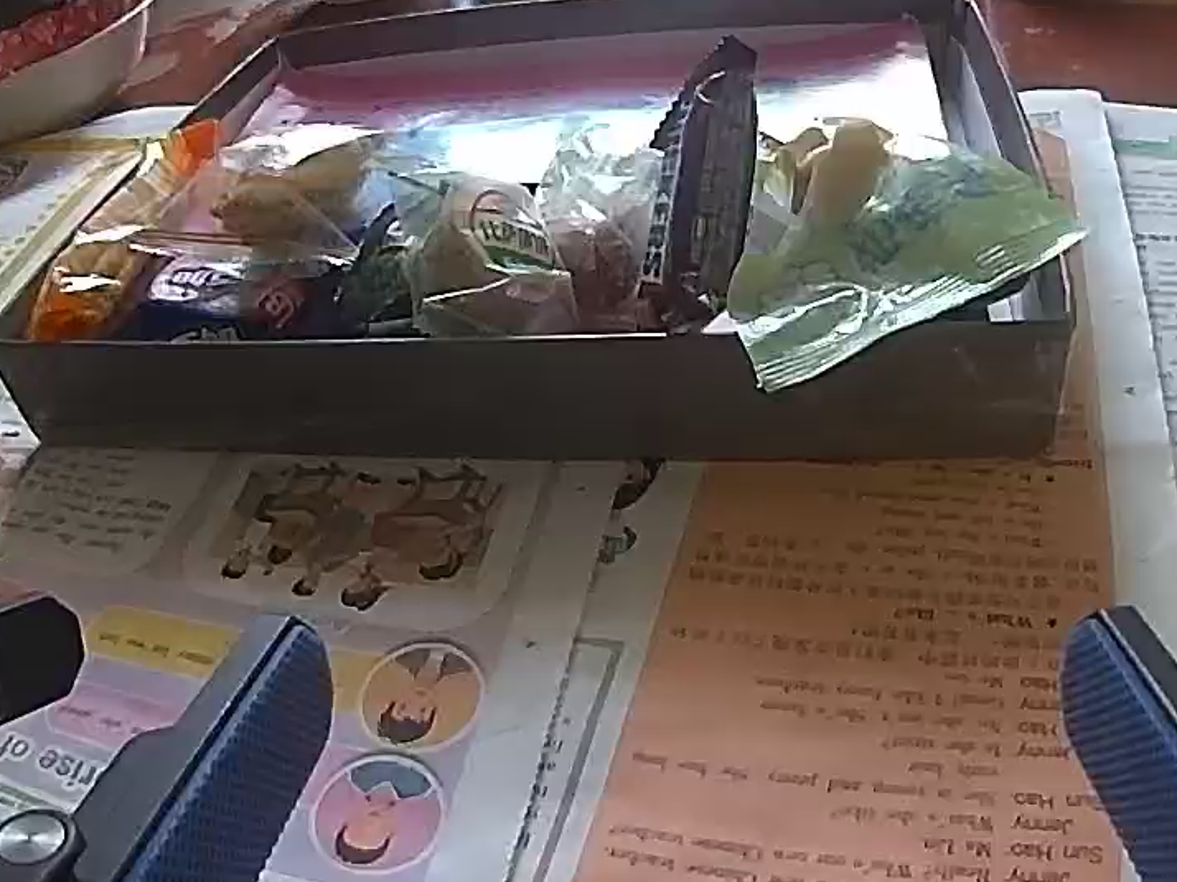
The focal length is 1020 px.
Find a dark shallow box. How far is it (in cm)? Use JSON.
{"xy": [965, 384], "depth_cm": 22.1}
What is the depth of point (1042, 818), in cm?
16.3
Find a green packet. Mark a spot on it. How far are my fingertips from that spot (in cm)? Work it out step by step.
Where the fingertips would meet: at (711, 624), depth ≈ 12.9 cm
Green packet: at (947, 228), depth ≈ 21.4 cm
Ahead = object depth − fingertip depth = 21.4 − 12.9 = 8.5 cm
Right of the fingertips ≈ 5.2 cm
Down from the fingertips ≈ -6.2 cm
Distance = √(ahead² + right² + down²) = √(8.5² + 5.2² + (-6.2)²) = 11.7 cm
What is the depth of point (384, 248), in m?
0.259
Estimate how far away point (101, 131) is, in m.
0.462
